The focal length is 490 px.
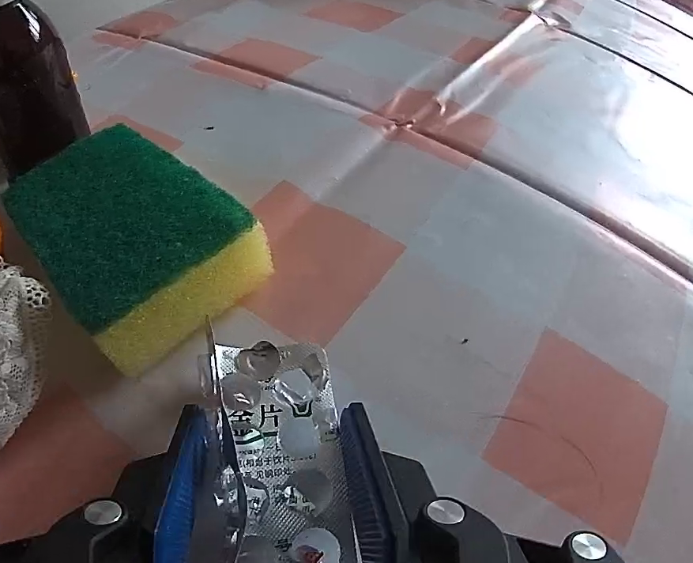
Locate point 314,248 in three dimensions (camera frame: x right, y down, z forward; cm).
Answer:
(-1.1, -1.2, 17.2)

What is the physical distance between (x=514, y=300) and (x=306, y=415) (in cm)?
8.8

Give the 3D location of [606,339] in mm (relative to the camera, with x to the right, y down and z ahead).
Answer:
(95, 19, 157)

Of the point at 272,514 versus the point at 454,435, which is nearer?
the point at 272,514

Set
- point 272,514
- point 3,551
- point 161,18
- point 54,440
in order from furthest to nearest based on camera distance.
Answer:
point 161,18, point 54,440, point 272,514, point 3,551

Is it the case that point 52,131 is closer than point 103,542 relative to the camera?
No

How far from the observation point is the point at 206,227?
133mm

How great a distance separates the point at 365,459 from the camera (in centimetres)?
9.7

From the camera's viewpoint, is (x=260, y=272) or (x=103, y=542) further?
(x=260, y=272)

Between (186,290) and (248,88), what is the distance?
0.510ft

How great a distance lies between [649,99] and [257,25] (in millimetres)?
287

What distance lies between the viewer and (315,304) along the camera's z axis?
157 mm

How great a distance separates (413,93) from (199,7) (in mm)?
204

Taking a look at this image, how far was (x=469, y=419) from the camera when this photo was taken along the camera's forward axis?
0.444 feet

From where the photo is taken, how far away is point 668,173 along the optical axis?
0.752 ft

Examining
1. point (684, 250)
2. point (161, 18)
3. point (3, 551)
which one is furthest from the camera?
point (161, 18)

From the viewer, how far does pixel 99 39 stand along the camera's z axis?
0.294 meters

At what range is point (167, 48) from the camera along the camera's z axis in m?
0.276

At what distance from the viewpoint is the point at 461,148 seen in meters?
0.218

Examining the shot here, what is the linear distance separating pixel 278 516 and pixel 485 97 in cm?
23.8

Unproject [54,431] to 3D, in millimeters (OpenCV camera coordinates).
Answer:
(-85, 44, 120)

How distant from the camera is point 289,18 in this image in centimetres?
31.0

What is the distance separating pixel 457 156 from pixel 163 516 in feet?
0.623
